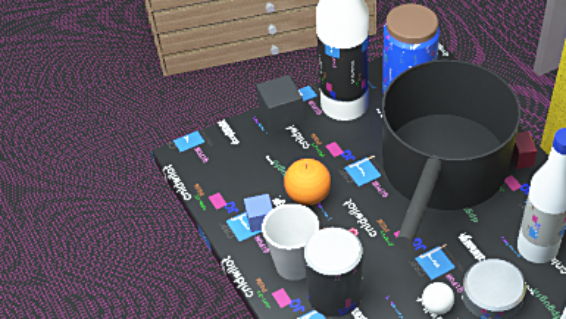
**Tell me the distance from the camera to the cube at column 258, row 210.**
1.28 metres

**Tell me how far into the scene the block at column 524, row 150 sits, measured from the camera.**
1.31 metres

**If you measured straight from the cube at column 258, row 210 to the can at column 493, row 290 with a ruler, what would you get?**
0.35 metres

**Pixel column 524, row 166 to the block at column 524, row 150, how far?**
0.03 metres

